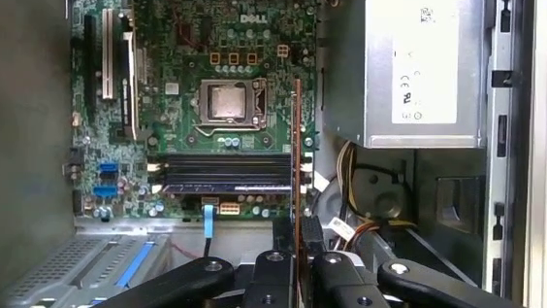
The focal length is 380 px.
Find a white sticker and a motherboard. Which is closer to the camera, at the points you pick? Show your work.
White sticker: pixel (424, 85), depth ≈ 24.7 cm
Motherboard: pixel (184, 78), depth ≈ 38.4 cm
Comparison: 24.7 < 38.4
Answer: white sticker
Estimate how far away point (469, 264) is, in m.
0.267
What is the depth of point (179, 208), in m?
0.390
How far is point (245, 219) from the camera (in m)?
0.404
